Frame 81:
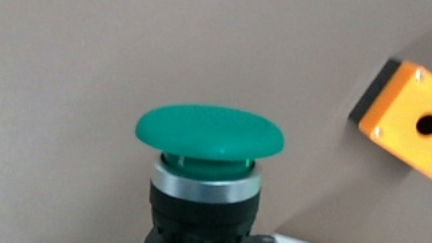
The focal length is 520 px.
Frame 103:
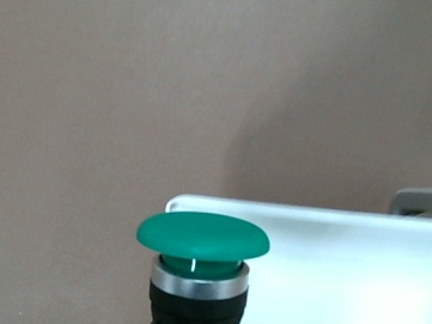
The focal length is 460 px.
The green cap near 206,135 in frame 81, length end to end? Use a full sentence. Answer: The longest measurement of the green cap near 206,135 in frame 81 is around 0.037 m.
